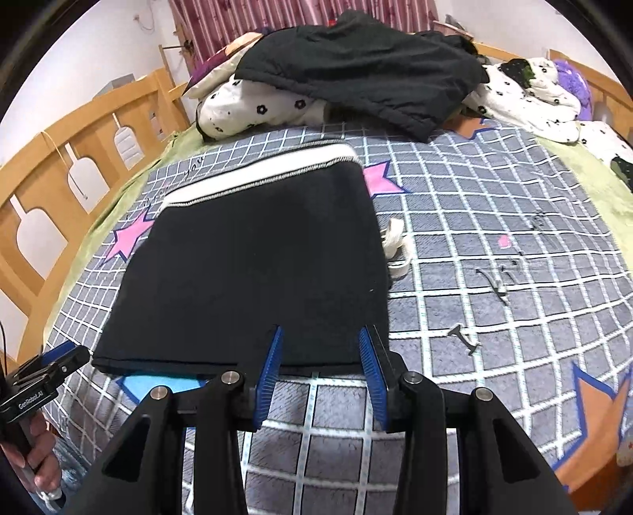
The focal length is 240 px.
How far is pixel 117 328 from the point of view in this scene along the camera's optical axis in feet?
0.630

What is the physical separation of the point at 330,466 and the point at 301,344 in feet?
0.296

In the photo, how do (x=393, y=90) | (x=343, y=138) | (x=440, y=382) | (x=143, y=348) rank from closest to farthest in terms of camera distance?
(x=440, y=382) < (x=143, y=348) < (x=393, y=90) < (x=343, y=138)

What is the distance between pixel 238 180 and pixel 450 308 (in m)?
0.271

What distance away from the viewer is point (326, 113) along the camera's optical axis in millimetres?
482

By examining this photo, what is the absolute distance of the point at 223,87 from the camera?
48.8 centimetres

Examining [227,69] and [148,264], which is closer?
[148,264]

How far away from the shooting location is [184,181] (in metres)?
0.474

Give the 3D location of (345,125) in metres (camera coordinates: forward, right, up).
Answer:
(0.460, 0.052, 0.309)

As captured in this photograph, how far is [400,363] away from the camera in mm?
86

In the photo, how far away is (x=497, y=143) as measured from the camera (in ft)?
1.125

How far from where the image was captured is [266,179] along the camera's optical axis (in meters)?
0.261

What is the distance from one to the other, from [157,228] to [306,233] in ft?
0.762

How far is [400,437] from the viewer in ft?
0.423

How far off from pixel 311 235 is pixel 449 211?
0.177 meters

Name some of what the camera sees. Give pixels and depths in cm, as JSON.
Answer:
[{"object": "white drawstring", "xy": [396, 245], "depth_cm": 22.1}]

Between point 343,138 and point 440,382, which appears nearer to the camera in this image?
point 440,382

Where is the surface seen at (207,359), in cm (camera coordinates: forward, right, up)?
(16.2, -8.6, -6.8)
